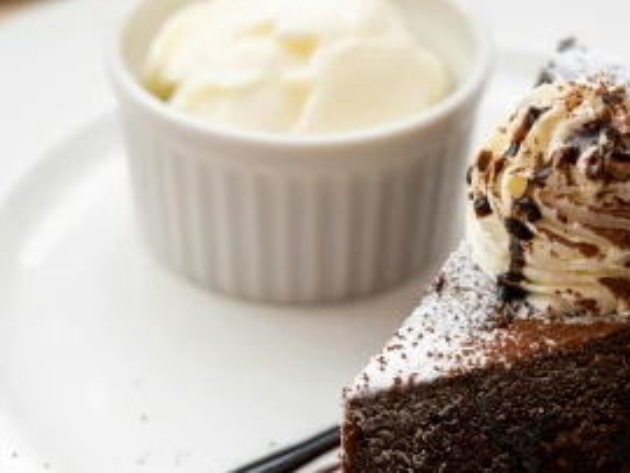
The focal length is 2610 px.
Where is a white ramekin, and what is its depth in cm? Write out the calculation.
Location: (290, 178)
Edges: (136, 173), (467, 145)
Size in the image = √((467 − 136)² + (173 − 145)²) = 332 px
True size ≈ 6.3 cm
Depth = focal length × true size / size in the image = 2610 × 6.3 / 332 = 49.5 cm
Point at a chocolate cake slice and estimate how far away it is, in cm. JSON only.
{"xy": [624, 327], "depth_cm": 44.9}
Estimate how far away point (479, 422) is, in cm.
44.9
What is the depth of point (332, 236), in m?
0.495
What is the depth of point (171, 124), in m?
0.490
